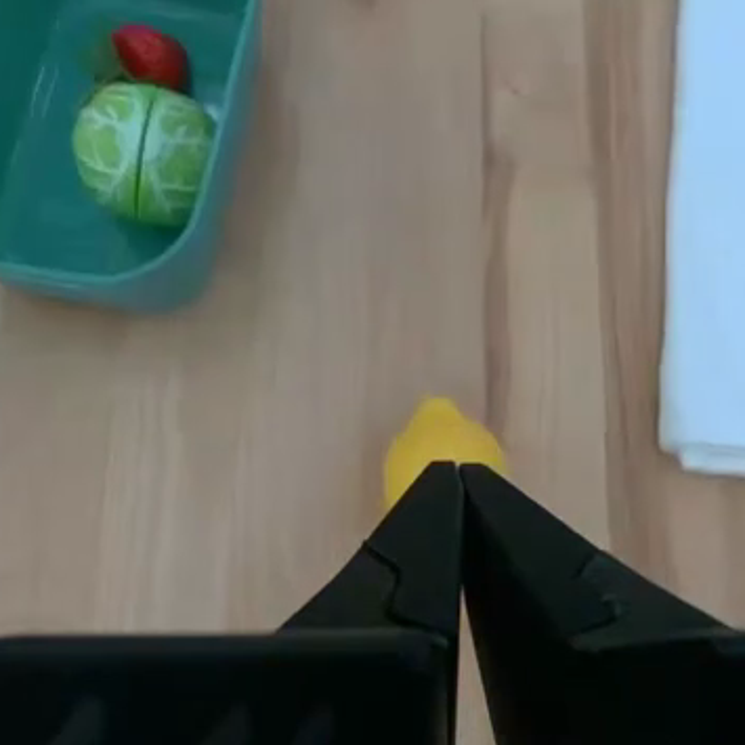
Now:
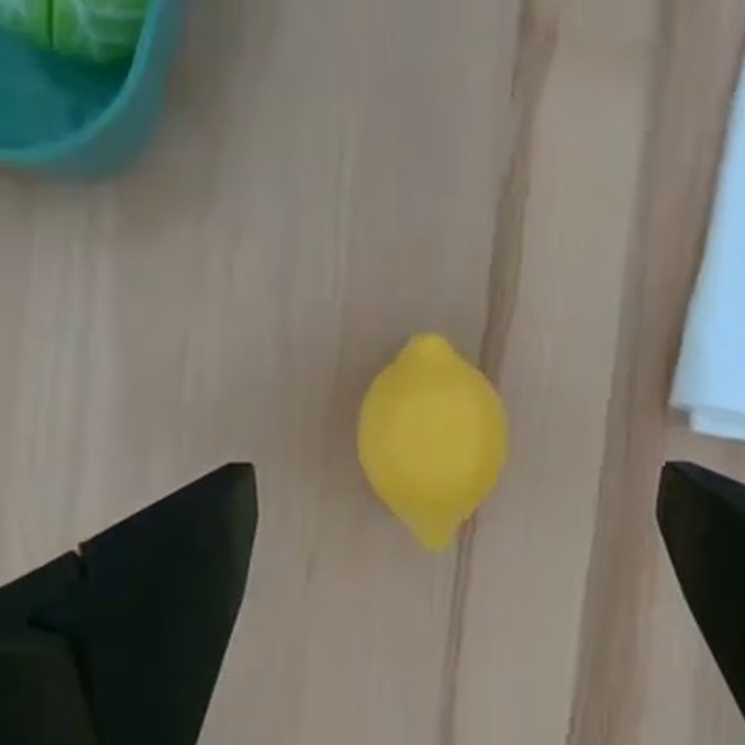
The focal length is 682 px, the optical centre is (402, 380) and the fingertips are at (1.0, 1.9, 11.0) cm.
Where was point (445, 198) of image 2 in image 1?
[442, 300]
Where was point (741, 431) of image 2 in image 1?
[730, 464]
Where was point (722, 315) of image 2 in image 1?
[690, 364]
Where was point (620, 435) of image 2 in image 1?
[621, 488]
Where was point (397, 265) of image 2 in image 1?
[408, 356]
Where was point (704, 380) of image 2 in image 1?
[684, 418]
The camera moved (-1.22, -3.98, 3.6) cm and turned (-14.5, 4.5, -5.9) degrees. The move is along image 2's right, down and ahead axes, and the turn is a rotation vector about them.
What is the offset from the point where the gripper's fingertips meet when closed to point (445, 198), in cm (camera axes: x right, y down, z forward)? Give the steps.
In image 1: (442, 300)
Lens distortion: small
Corrected for the turn = (442, 300) rotated by (14.5, -4.5, 5.9) degrees = (407, 118)
Disparity in y = 118 - 198 = -80 px
Pixels from centre = 118 - 380 = -262 px
Depth = (focal length * move down - pixels from centre * move ahead) / disparity = (682 * (-3.98) - (-262) * 3.6) / (-80) = (-2714.36 - (-943.2)) / (-80) = -1771.16 / (-80) = 22.1 cm
Right of the camera = (x - centre x) * depth / focal length = (445 - 402) * 22.1 / 682 = 1.4 cm
Down from the camera = (y - centre y) * depth / focal length = (198 - 380) * 22.1 / 682 = -5.9 cm
Offset = (right, down, depth) - fingertips = (1.4, -5.9, 22.1) - (1.0, 1.9, 11.0) = (0.4, -7.8, 11.1) cm
Would the fingertips close on that exact spot? no
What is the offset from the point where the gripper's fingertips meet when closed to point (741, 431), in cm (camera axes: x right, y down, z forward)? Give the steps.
In image 1: (730, 464)
Lens distortion: small
Corrected for the turn = (730, 464) rotated by (14.5, -4.5, 5.9) degrees = (664, 320)
Disparity in y = 320 - 431 = -111 px
Pixels from centre = 320 - 380 = -60 px
Depth = (focal length * move down - pixels from centre * move ahead) / disparity = (682 * (-3.98) - (-60) * 3.6) / (-111) = (-2714.36 - (-216)) / (-111) = -2498.36 / (-111) = 22.5 cm
Right of the camera: about 11.4 cm
Down from the camera: about 1.7 cm
Offset = (right, down, depth) - fingertips = (11.4, 1.7, 22.5) - (1.0, 1.9, 11.0) = (10.4, -0.2, 11.5) cm
Would the fingertips close on that exact spot? no
